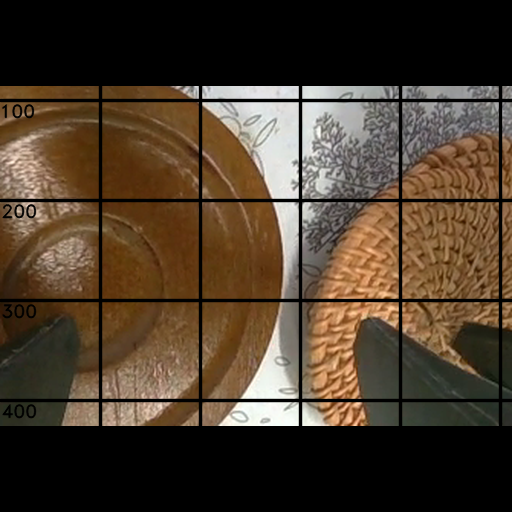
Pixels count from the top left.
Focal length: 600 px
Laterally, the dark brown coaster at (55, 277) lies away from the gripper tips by 37mm to the left.
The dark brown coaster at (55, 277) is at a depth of 140mm.
